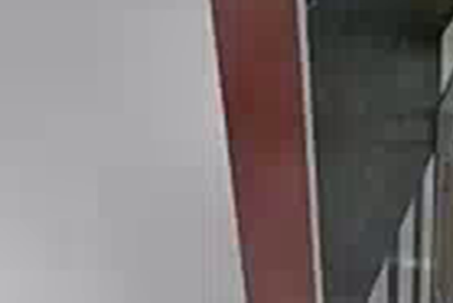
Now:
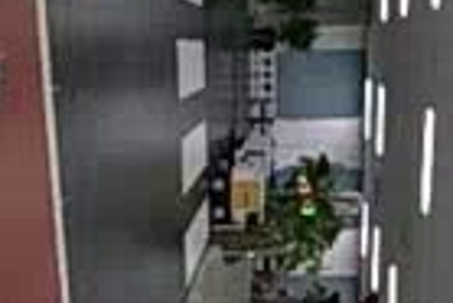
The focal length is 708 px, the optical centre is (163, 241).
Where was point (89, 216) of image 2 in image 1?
[336, 20]
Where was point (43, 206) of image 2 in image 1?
[286, 13]
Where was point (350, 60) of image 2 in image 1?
out of view
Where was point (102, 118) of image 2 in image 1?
out of view
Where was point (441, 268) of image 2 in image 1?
out of view
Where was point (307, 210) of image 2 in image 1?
out of view
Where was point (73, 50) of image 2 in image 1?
out of view
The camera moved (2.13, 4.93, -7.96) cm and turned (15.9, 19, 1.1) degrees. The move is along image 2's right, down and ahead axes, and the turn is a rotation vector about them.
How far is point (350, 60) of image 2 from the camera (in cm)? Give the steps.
In image 1: out of view, so can't triangulate
Depth ~ 961.3 cm
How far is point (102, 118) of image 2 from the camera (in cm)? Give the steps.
In image 1: out of view, so can't triangulate
Depth ~ 394.0 cm
